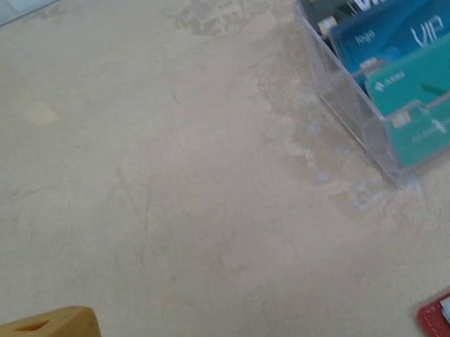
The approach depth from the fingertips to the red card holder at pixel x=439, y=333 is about 6.1 cm.
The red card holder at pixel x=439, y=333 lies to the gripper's right.
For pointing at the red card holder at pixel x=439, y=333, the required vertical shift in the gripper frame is down.
